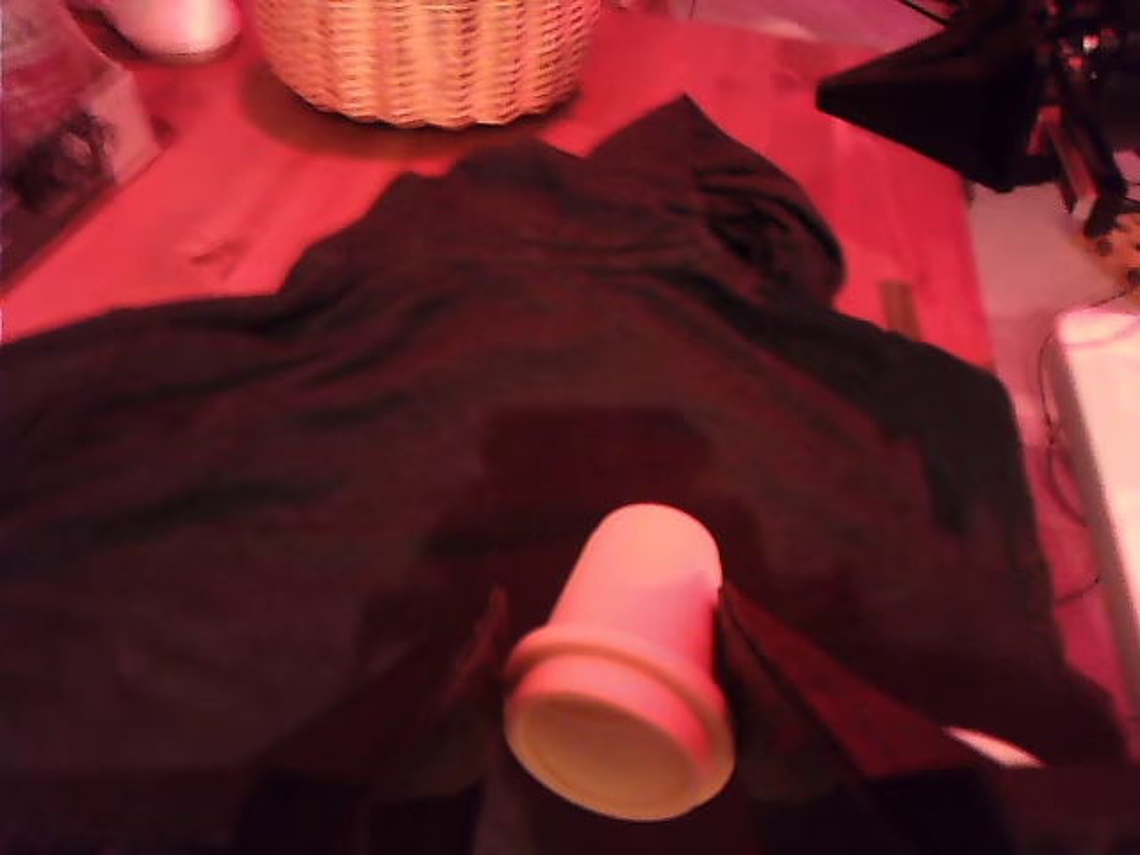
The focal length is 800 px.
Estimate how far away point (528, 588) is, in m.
0.314
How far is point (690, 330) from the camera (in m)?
0.379
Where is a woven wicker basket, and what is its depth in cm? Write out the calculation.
Location: (428, 54)
Edge pixels: (269, 65), (579, 65)
Apparent span = 579 - 269 = 310 px
Real span ≈ 19.7 cm
Distance from the camera = focal length * real span / apparent span = 800 * 19.7 / 310 = 50.8 cm
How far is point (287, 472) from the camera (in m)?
0.327
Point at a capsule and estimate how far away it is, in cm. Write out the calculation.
Location: (629, 663)
Edge pixels: (507, 673), (711, 657)
Apparent span = sqrt((711 - 507)^2 + (673 - 657)^2) = 205 px
Real span ≈ 2.9 cm
Distance from the camera = focal length * real span / apparent span = 800 * 2.9 / 205 = 11.3 cm
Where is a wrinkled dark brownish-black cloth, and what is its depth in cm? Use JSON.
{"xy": [358, 462], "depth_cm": 33.6}
